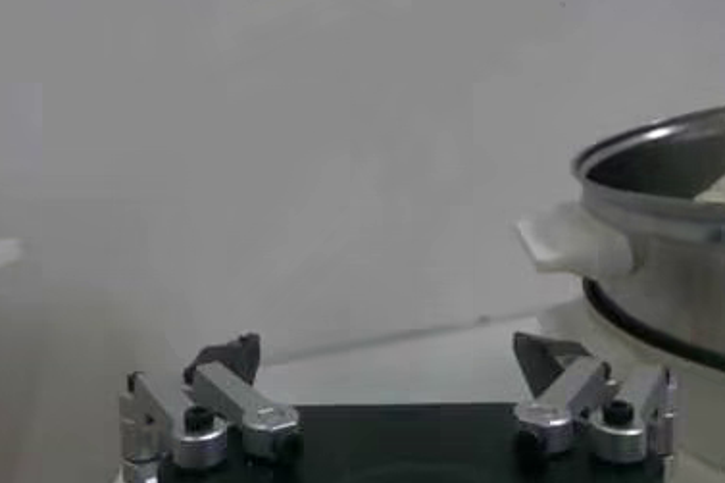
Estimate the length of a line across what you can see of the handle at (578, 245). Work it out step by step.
True size ≈ 4.2 cm
Opposite edges: (535, 264), (615, 229)
Apparent size = √((615 − 535)² + (264 − 229)²) = 87 px
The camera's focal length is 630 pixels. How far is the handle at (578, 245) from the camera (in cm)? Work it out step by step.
Depth = focal length × true size / apparent size = 630 × 4.2 / 87 = 30.4 cm
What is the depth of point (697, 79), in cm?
65.3
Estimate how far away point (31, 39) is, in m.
0.657
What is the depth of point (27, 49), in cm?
65.9
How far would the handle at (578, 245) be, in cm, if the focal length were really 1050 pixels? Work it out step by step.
Depth = focal length × true size / apparent size = 1050 × 4.2 / 87 = 50.7 cm
